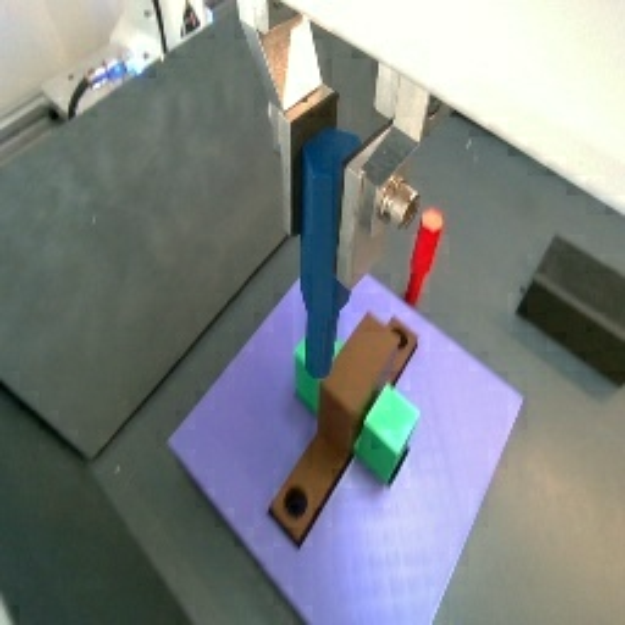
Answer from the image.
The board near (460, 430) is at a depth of 34 cm.
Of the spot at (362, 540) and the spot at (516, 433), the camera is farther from the spot at (516, 433).
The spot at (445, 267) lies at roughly 49 cm from the camera.
